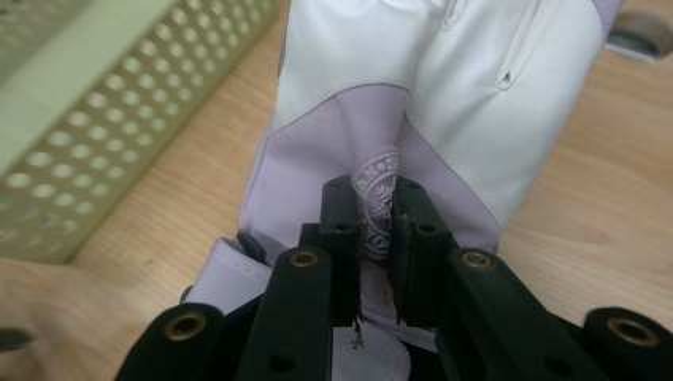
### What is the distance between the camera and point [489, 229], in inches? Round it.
4 in

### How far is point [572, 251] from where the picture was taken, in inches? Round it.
8 in

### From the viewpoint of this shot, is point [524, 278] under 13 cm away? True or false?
false

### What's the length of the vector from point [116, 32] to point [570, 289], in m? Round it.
0.42 m

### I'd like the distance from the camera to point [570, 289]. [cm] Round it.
20 cm

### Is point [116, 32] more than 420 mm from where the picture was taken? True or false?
false

